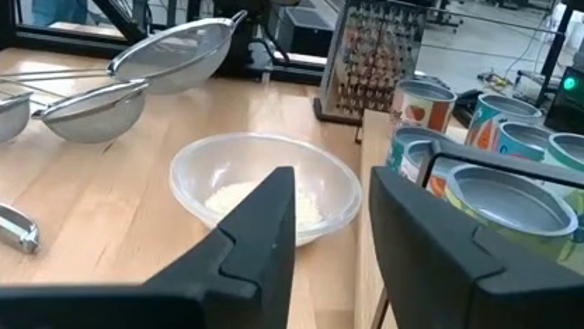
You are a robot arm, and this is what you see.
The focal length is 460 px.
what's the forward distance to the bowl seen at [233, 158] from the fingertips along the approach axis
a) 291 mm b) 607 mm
a)
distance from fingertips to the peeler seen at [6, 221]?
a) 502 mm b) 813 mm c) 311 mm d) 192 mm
c)
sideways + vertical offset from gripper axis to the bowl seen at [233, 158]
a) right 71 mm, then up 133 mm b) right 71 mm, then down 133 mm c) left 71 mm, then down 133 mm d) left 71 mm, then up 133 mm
c)
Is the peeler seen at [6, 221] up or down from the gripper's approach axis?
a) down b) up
a)
